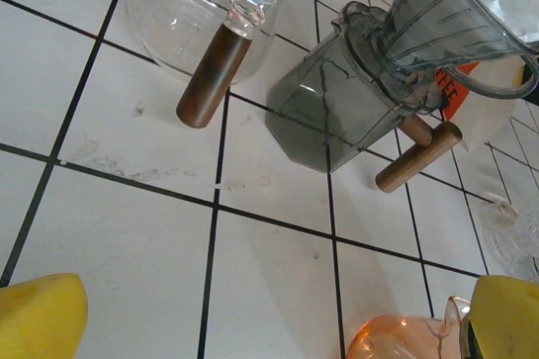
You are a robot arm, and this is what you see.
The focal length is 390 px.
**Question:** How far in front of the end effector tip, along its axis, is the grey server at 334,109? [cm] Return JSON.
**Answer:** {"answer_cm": 19.0}

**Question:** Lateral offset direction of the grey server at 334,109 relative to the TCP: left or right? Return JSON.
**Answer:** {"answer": "right"}

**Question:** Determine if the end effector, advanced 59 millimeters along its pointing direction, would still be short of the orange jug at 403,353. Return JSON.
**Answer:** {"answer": true}

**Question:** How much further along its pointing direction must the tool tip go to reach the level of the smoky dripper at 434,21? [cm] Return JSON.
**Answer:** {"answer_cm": 15.6}

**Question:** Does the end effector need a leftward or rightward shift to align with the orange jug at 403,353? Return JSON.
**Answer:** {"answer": "right"}

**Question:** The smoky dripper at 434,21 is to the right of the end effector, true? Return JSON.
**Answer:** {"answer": true}

